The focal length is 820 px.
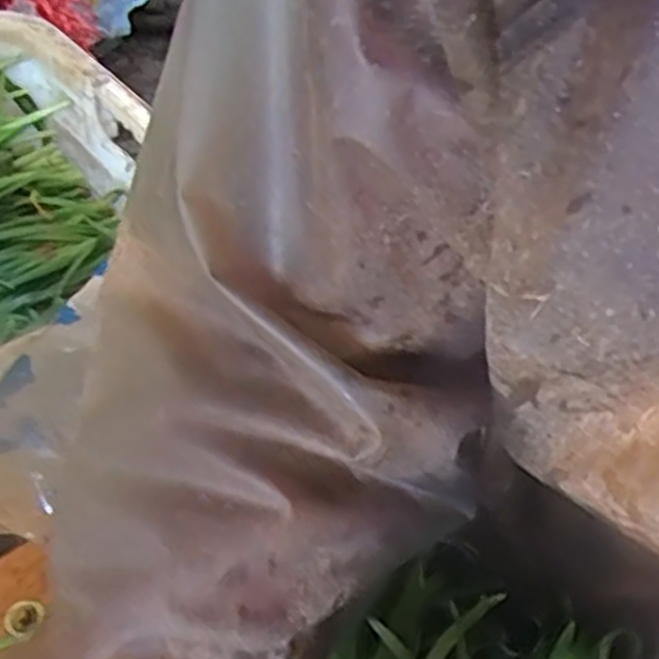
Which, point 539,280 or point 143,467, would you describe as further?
point 143,467

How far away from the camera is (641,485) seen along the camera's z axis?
23.2cm

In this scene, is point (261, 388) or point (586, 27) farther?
point (261, 388)

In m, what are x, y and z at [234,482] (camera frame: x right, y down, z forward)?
(-0.032, 0.052, 0.293)

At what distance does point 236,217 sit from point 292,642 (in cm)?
14.2

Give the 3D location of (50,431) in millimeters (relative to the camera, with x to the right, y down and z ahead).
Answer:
(-128, 46, 393)

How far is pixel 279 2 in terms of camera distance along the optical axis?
0.249 metres

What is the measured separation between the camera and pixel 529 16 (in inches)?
6.43

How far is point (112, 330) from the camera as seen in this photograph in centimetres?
34.0

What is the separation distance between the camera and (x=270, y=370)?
30.2 cm

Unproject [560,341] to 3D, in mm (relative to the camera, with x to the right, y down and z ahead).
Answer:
(65, 3, 227)

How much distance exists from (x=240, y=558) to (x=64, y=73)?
2.180 feet

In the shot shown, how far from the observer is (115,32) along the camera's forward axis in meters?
1.437

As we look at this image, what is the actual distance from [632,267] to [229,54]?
0.142 meters

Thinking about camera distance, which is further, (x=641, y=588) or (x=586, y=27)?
(x=641, y=588)

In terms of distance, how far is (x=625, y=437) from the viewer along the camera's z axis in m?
0.247

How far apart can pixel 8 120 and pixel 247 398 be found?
0.682 m

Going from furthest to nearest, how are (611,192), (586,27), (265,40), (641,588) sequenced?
(641,588) > (265,40) > (611,192) > (586,27)

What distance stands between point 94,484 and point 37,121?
653 millimetres

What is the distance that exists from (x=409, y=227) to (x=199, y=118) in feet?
0.249

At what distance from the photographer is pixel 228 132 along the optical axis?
264 mm

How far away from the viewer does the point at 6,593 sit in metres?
0.456

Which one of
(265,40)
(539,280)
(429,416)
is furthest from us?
(429,416)
